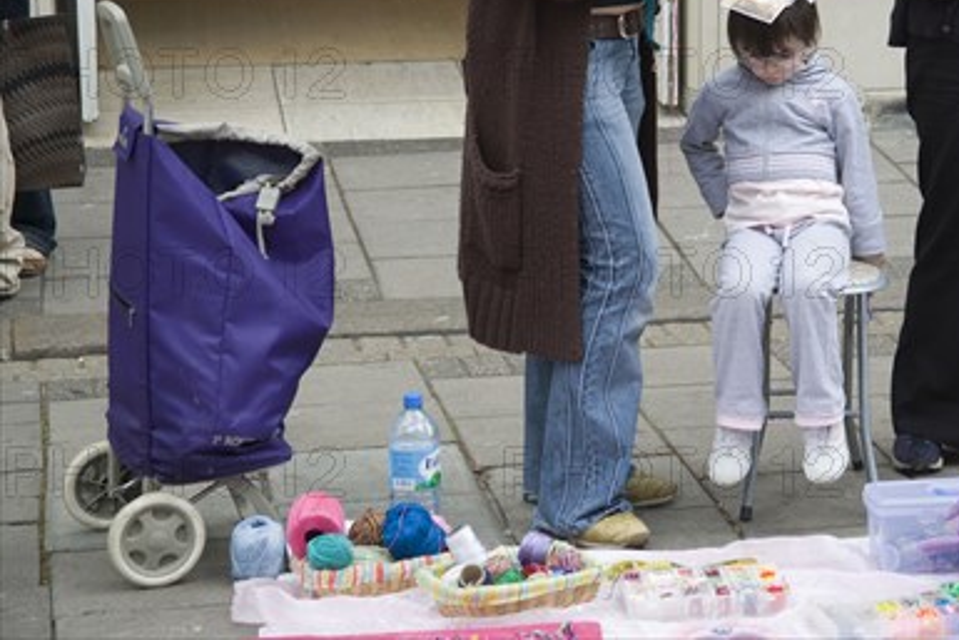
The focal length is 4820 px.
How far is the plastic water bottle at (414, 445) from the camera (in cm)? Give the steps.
Edges: (415, 390), (415, 503)
Actual span ≈ 24.0 cm
Span in the image = 503 - 390 = 113 px
Depth = focal length · actual span / span in the image = 4820 · 24.0 / 113 = 1023.7 cm
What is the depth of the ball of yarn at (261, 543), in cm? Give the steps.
Edges: (258, 514), (258, 578)
Actual span ≈ 13.0 cm
Span in the image = 578 - 514 = 64 px
Depth = focal length · actual span / span in the image = 4820 · 13.0 / 64 = 979.1 cm
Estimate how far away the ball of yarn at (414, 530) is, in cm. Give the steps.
Edges: (381, 532), (447, 532)
Actual span ≈ 13.3 cm
Span in the image = 447 - 381 = 66 px
Depth = focal length · actual span / span in the image = 4820 · 13.3 / 66 = 971.3 cm
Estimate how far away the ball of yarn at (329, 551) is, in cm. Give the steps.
Edges: (305, 552), (354, 552)
Actual span ≈ 9.6 cm
Span in the image = 354 - 305 = 49 px
Depth = focal length · actual span / span in the image = 4820 · 9.6 / 49 = 944.3 cm
